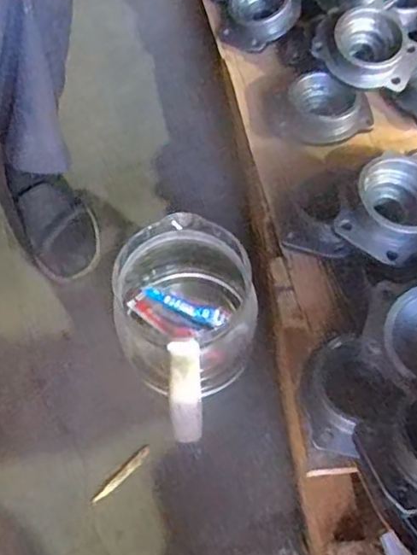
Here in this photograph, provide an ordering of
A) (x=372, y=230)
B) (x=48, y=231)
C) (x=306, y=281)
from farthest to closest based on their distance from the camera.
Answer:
(x=48, y=231) > (x=306, y=281) > (x=372, y=230)

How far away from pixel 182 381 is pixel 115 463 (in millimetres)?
181

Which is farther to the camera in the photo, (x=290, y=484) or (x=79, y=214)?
(x=79, y=214)

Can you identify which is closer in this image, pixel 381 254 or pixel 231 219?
pixel 381 254

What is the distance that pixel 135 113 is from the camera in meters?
1.03

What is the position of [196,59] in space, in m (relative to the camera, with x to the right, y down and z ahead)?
(-0.020, -0.388, 1.073)

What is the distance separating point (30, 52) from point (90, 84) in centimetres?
44.1

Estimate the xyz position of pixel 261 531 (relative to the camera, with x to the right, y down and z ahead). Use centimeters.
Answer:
(5.5, 26.8, 67.9)

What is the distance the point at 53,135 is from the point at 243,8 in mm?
366

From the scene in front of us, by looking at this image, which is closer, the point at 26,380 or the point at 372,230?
the point at 372,230

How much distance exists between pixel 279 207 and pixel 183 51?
49.5 centimetres

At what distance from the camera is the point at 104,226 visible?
2.909ft

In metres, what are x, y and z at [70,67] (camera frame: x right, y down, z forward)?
(-0.250, -0.381, 1.084)

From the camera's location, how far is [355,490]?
0.60 meters

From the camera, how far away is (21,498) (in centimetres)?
68.7

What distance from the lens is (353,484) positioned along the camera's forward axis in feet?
1.99

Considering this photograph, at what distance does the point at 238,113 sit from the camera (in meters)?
0.85

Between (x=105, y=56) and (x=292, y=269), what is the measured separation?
2.080ft

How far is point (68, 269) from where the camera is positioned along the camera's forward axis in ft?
2.68

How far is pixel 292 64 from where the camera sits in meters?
0.82

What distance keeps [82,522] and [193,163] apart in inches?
20.62

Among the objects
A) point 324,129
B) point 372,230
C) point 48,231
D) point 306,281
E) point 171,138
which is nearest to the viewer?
point 372,230

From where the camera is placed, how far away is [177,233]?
67.8 cm
